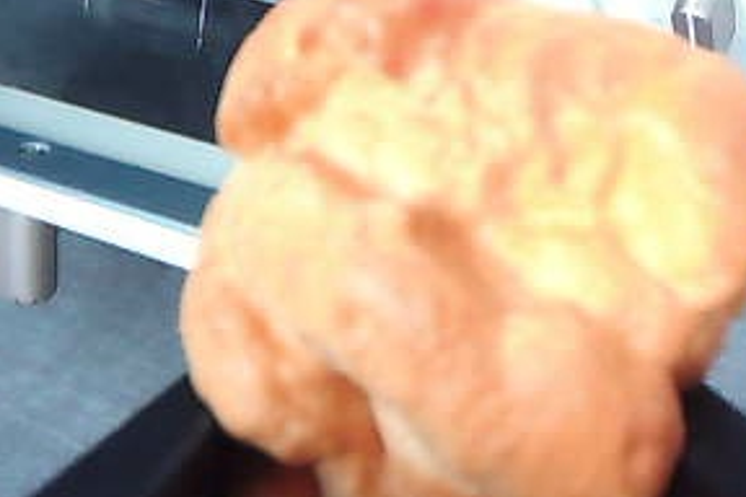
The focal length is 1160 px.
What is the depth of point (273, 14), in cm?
11.7
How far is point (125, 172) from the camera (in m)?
0.23
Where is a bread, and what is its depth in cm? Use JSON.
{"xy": [488, 260], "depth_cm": 9.5}
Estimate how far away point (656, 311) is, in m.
0.09
